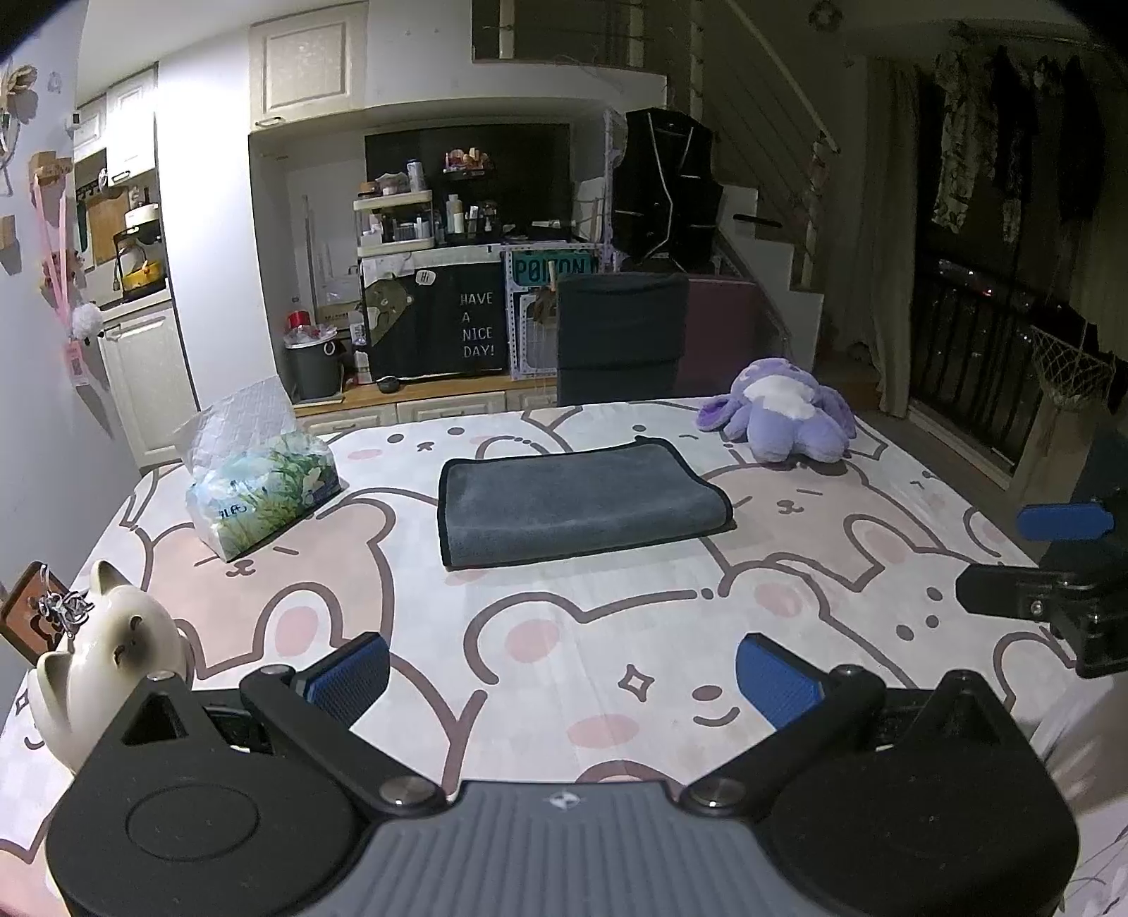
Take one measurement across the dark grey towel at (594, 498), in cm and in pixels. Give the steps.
Physical size: about 30.0 cm
Edge pixels: (438, 517), (711, 484)
Size in the image = sqrt((711 - 438)^2 + (517 - 484)^2) = 275 px
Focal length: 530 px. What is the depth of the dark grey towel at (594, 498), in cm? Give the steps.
Depth = focal length * physical size / size in the image = 530 * 30.0 / 275 = 57.8 cm
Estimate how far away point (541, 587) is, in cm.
47.6
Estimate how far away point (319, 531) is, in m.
0.543
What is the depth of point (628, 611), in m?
0.451
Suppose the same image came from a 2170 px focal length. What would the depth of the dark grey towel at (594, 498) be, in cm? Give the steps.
Depth = focal length * physical size / size in the image = 2170 * 30.0 / 275 = 236.7 cm
